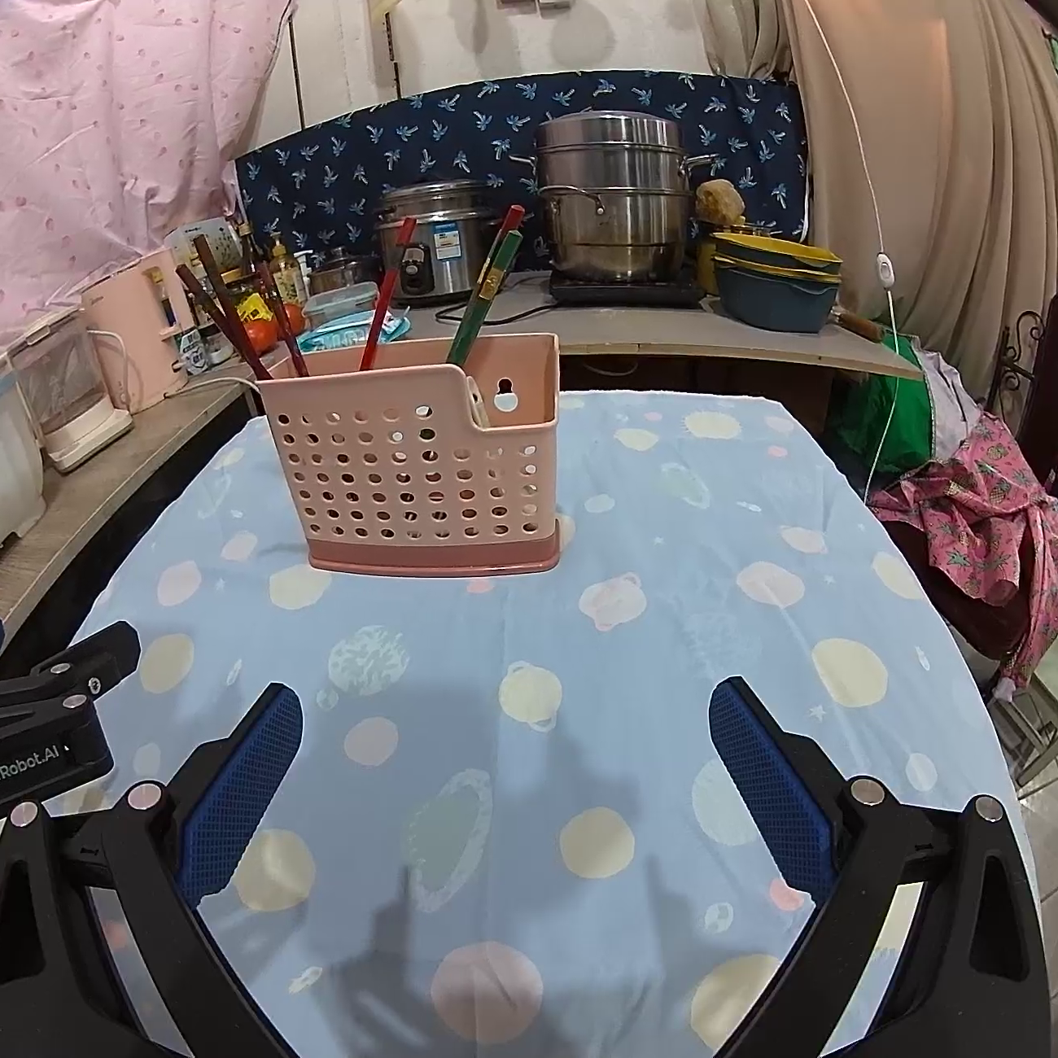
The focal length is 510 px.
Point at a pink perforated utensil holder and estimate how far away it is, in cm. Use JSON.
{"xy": [393, 475], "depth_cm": 30.0}
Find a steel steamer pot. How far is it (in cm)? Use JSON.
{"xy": [615, 192], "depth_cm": 67.1}
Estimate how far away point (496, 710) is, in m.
0.257
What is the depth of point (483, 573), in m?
0.338
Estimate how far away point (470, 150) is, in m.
0.907
